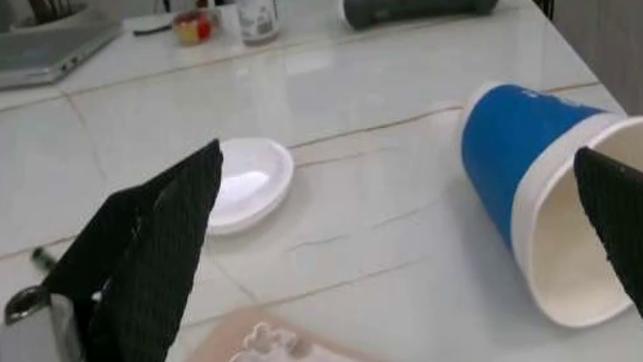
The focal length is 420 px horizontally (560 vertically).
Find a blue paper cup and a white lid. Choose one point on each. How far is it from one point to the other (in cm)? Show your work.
Blue paper cup: at (550, 175), depth ≈ 20.6 cm
White lid: at (244, 180), depth ≈ 33.8 cm
Gap across the image ≈ 18.5 cm
Depth gap = 33.8 - 20.6 = 13.2 cm
Straight-line distance = √(gap across the image² + depth gap²) = √(18.5² + 13.2²) = 22.7 cm
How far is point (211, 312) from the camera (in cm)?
26.3
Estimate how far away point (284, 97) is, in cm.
47.2
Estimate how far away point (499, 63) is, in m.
0.468
